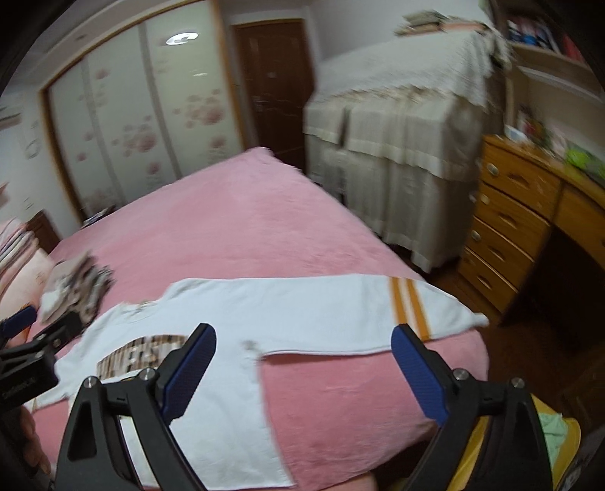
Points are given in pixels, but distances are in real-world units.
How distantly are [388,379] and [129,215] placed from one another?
5.071ft

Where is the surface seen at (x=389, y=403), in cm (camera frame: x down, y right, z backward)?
(18.3, 11.0, -24.0)

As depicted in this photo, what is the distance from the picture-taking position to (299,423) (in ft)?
0.798

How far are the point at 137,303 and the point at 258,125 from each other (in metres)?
2.732

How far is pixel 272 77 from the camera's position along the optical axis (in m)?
2.182

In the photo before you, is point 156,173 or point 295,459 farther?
point 156,173

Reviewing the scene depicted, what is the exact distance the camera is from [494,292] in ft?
2.368

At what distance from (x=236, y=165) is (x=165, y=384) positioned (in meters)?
1.367

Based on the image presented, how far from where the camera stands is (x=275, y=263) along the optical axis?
19.11 inches

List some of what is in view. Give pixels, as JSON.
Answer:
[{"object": "yellow basket", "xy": [548, 434]}]

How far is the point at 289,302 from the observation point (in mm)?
393

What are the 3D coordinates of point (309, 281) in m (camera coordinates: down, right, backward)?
(0.039, 0.012, -0.424)

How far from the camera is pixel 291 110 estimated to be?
2516mm

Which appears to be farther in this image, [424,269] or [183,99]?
[183,99]

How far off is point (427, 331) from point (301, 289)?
0.227 m

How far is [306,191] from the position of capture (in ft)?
2.408

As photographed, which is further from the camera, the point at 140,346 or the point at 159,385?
the point at 140,346

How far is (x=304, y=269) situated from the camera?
1.490 ft
